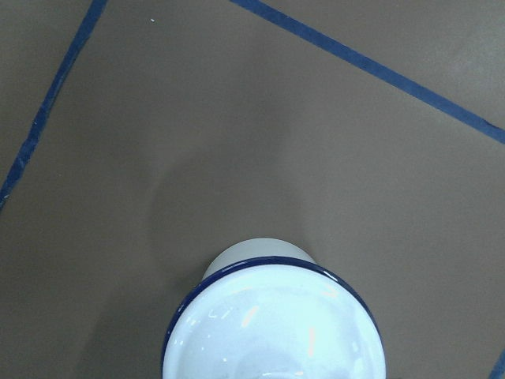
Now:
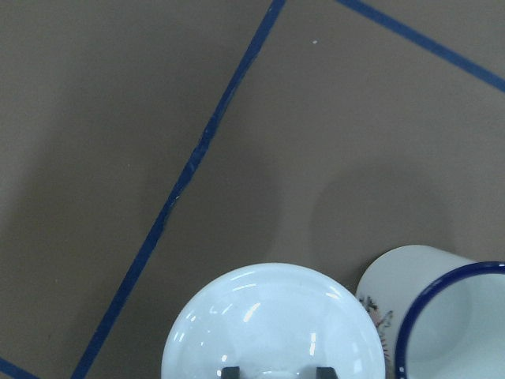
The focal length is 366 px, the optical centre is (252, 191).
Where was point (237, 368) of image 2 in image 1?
out of view
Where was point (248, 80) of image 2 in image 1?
[80, 64]
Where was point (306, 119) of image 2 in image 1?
[146, 106]
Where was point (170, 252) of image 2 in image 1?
[0, 256]
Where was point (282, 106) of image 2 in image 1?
[118, 93]
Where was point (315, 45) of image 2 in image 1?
[154, 23]
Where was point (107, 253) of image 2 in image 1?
out of view
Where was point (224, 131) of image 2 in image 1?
[55, 122]
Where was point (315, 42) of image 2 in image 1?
[154, 20]
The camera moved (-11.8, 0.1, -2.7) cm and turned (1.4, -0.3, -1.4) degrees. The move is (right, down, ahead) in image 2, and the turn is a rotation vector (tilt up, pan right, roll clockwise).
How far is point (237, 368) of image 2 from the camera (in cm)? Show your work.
In image 1: out of view, so can't triangulate
Depth by eye ≈ 16.1 cm
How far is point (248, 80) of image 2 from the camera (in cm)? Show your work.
In image 1: (80, 64)
Lens distortion: small
With the camera's turn undone = (80, 64) rotated by (-1.4, 0.3, 1.4) degrees = (87, 70)
Shift in x = 87 - 248 = -161 px
Pixels from centre = 87 - 252 = -165 px
Depth = (focal length * move right - pixels from centre * move ahead) / shift = (366 * (-11.8) - (-165) * (-2.7)) / (-161) = (-4318.8 - 445.5) / (-161) = -4764.3 / (-161) = 29.6 cm
